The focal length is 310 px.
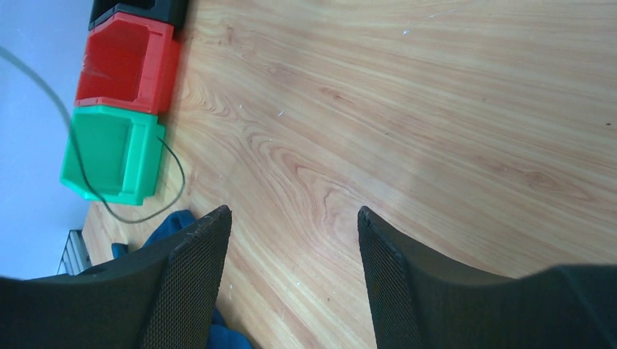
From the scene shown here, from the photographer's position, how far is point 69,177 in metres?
0.476

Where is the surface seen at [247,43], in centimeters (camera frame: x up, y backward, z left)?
(14.0, -34.0, 6.4)

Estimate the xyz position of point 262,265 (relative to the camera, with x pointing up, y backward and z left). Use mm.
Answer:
(-83, -281, 39)

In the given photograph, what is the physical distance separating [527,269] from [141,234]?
461 mm

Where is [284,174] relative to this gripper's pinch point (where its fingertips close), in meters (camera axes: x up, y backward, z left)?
(0.018, -0.129, 0.013)

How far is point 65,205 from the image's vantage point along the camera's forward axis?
25.86 inches

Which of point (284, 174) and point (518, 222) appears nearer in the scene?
point (518, 222)

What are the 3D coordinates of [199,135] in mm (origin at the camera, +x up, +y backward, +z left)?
(45, -380, 129)

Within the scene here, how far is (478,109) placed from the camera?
180 mm

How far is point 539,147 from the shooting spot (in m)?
0.159

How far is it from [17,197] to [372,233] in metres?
0.752

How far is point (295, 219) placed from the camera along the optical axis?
26.2 centimetres

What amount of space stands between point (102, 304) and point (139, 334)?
0.057 feet

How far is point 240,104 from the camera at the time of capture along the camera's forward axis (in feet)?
1.095

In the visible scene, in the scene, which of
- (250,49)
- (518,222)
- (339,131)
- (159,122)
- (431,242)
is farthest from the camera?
(159,122)

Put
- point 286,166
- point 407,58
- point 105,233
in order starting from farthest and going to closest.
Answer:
point 105,233, point 286,166, point 407,58

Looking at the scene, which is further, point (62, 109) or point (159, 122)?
point (62, 109)

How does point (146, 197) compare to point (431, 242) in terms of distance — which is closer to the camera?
point (431, 242)

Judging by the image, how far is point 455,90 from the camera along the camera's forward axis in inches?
7.49

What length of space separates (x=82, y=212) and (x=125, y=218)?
27.9 centimetres

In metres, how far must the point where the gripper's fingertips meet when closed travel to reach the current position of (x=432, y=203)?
0.094

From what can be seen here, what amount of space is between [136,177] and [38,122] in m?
0.328

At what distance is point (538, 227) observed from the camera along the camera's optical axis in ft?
0.511

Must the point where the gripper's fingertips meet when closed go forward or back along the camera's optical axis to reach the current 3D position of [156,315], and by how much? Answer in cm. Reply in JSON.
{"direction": "back", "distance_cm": 7.3}

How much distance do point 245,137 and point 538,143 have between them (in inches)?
9.58

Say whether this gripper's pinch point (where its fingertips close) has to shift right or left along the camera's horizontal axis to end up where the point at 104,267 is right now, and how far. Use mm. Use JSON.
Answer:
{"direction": "left", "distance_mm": 44}

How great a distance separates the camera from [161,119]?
44.6cm
